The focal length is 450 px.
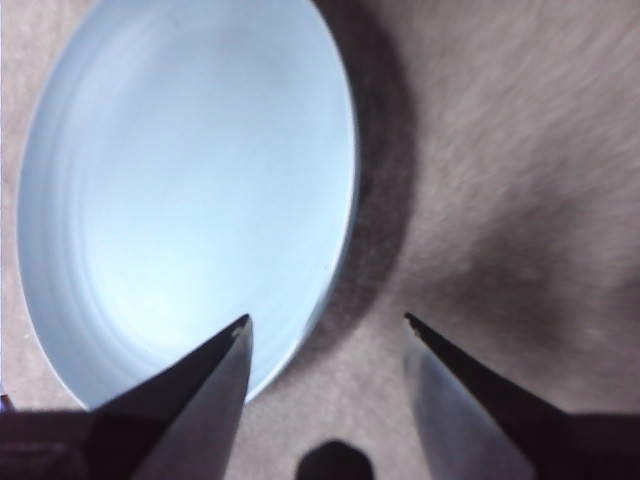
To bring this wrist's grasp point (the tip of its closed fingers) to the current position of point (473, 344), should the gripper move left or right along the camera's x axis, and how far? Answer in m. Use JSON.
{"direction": "right", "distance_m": 0.045}

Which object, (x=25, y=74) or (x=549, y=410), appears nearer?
(x=549, y=410)

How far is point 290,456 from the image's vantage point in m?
0.170

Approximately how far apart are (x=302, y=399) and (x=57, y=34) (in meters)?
0.268

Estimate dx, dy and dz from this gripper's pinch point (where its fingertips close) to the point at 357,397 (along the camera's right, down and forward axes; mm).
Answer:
(10, 29, 23)

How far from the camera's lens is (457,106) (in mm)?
146

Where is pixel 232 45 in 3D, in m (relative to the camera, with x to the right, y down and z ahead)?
(-0.042, -0.084, 0.198)

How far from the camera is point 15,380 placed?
10.86 inches

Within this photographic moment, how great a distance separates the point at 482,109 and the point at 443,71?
0.019 m

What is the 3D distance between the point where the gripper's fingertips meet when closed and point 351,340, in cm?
2.9

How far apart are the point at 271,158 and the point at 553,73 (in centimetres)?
10.3

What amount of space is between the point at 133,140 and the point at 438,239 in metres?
0.164

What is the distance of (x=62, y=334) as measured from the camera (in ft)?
0.722

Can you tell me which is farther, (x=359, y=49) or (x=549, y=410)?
(x=359, y=49)

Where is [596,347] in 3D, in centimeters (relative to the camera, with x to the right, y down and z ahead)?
(7.2, 2.9, 12.2)

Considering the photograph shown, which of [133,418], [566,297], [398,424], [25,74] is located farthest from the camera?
[25,74]

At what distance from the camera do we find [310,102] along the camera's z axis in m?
0.170

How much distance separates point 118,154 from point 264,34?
103 mm

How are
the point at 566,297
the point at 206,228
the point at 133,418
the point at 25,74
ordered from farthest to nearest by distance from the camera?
1. the point at 25,74
2. the point at 206,228
3. the point at 566,297
4. the point at 133,418

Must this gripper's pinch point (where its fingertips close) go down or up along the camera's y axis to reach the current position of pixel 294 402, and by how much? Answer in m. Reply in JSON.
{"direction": "down", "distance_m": 0.036}

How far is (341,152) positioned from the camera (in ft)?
0.520

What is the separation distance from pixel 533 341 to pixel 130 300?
0.178m

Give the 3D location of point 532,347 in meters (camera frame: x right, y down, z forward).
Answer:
(0.059, 0.031, 0.130)

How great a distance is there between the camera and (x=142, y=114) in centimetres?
22.6

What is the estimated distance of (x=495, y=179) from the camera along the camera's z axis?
13.9cm

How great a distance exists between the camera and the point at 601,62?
0.127 metres

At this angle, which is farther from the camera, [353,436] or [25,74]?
[25,74]
